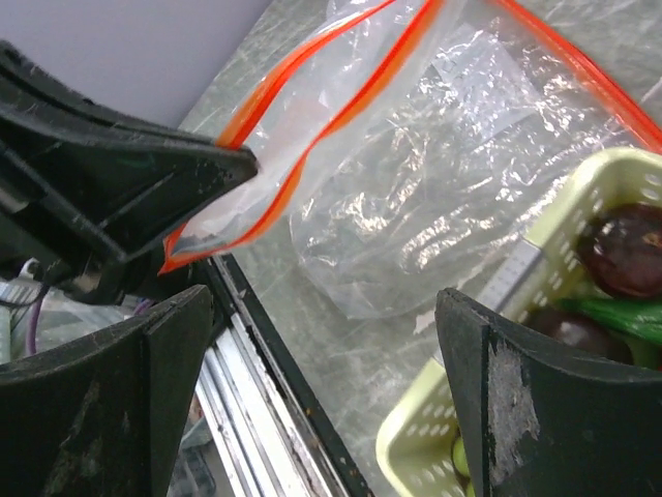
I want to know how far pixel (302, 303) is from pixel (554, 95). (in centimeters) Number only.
27.5
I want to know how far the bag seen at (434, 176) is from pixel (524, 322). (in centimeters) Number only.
15.7
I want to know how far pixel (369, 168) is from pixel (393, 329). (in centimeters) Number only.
15.5
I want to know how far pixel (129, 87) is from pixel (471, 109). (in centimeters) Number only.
50.3
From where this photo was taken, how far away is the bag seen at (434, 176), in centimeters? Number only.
34.8
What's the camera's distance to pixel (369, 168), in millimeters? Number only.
389
